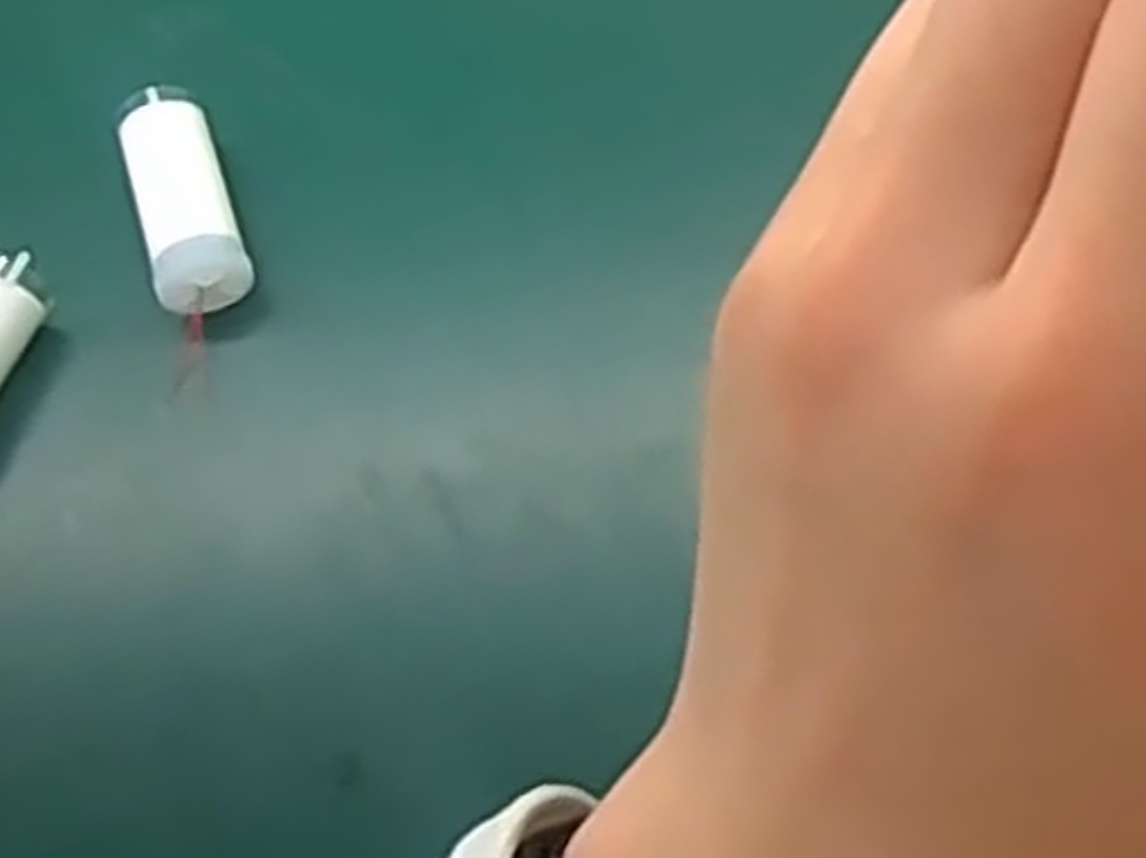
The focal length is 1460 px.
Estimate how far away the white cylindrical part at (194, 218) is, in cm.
34.3
